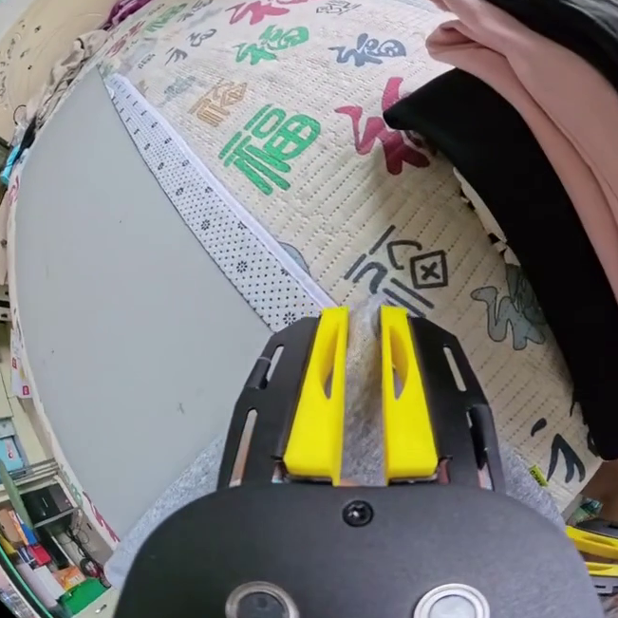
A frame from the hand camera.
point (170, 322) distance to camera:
32.0cm
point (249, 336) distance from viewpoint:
28.7cm
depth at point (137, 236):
35.9cm
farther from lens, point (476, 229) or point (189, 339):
point (189, 339)
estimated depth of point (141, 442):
33.2cm
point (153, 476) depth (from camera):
32.7cm
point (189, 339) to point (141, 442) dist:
19.2cm
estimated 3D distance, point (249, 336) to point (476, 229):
26.7cm
